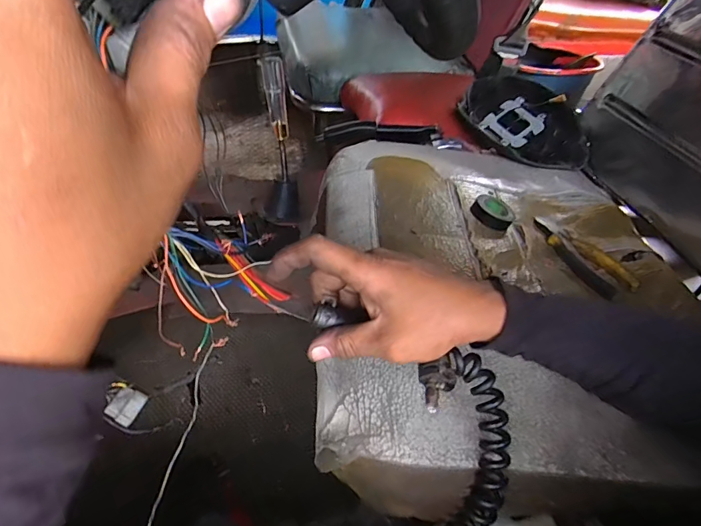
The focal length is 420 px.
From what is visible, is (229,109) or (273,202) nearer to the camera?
(273,202)

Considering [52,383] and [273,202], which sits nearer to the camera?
[52,383]

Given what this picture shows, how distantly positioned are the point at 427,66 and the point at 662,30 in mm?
538

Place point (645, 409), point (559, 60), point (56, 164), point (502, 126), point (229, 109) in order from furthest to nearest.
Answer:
point (229, 109), point (559, 60), point (502, 126), point (645, 409), point (56, 164)

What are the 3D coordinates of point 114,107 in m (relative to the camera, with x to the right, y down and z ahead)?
(-0.062, -0.041, 0.108)

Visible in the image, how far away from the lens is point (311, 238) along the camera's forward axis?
0.290m

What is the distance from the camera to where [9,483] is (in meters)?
0.105

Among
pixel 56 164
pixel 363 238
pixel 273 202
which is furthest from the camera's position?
pixel 273 202

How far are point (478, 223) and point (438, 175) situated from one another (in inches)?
4.50

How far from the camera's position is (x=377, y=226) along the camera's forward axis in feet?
1.622

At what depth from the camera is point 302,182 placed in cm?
124.1

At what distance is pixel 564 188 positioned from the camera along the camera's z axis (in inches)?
25.20

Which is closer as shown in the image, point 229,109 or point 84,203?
point 84,203

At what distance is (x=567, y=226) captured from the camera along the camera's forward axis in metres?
0.571

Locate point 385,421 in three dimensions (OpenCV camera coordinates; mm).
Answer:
(28, 126, 333)

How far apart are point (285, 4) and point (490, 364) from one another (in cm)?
32.0

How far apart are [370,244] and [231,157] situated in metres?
0.960

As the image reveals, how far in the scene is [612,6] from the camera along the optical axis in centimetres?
133.5

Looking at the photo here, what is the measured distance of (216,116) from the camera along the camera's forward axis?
149.1 centimetres

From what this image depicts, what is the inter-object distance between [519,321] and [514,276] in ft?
0.612

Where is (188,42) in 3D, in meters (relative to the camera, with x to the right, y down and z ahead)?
(-0.053, -0.073, 0.136)

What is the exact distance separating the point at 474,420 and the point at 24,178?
0.328m

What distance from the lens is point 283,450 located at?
63.1cm
